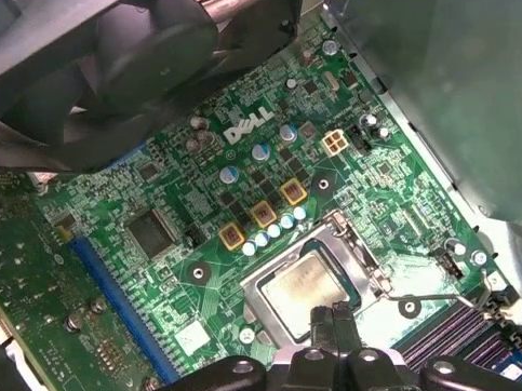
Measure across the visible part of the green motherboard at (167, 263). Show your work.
Physical size ≈ 18.3 cm
Edge pixels: (15, 332), (416, 152)
Size in pixels = √((416 − 15)² + (332 − 152)²) = 440 px
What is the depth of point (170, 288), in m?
0.21
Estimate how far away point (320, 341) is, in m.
0.13
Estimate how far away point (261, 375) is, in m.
0.10
